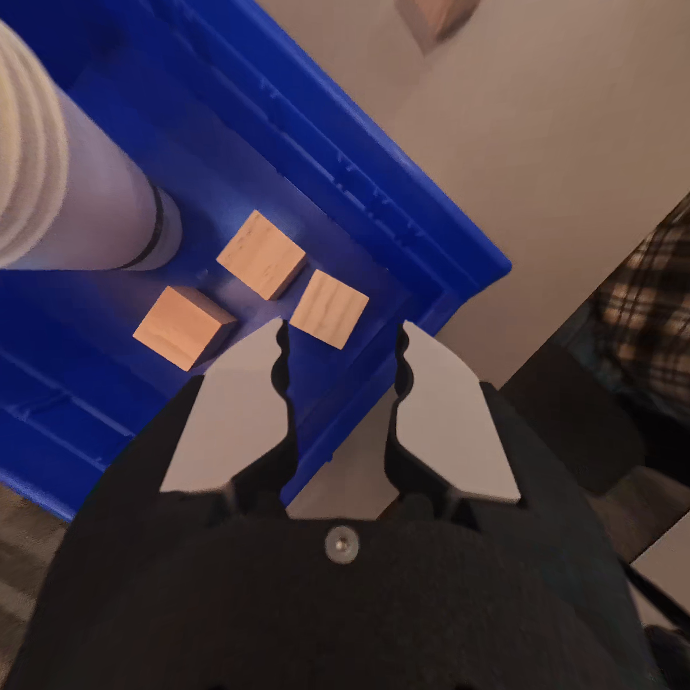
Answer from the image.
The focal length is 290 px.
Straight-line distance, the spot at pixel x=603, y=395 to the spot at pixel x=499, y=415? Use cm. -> Around 33.5 cm.
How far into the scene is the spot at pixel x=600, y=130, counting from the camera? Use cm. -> 22.2 cm.
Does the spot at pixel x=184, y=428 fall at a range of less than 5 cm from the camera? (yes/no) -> no
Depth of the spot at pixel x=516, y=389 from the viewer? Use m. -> I'd estimate 0.302 m.
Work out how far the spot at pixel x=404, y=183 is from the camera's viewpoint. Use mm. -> About 127 mm.
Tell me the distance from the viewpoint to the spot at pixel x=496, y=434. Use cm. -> It's roughly 7.4 cm from the lens.
